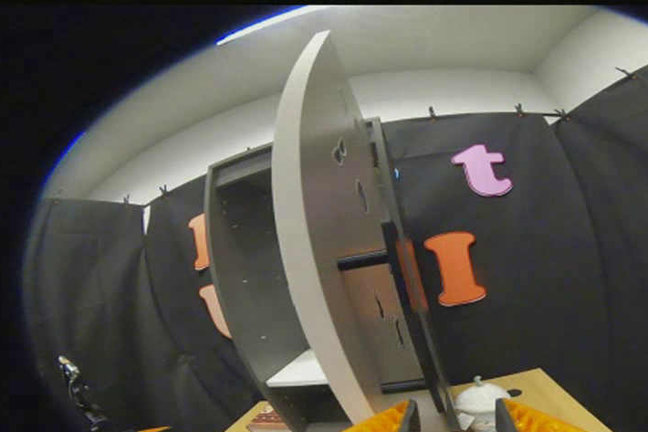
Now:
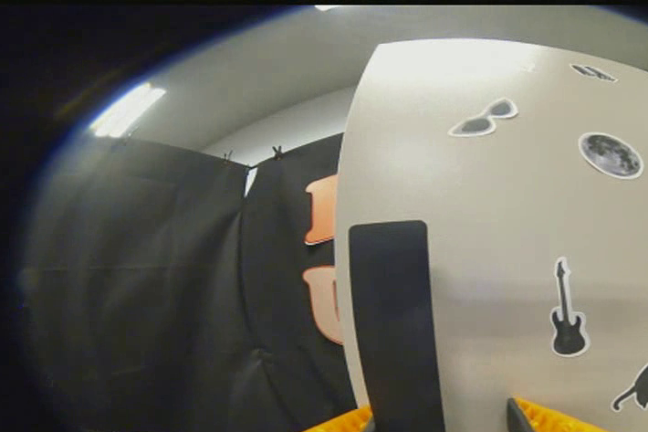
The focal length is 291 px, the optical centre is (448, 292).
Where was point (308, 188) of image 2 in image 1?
[190, 224]
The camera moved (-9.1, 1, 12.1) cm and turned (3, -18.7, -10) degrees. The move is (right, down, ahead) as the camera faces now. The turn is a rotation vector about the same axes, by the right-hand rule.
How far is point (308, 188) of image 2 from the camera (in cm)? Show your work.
Same point in image 1: (190, 224)
Lens distortion: too large to triangulate
Depth ≈ 58.9 cm
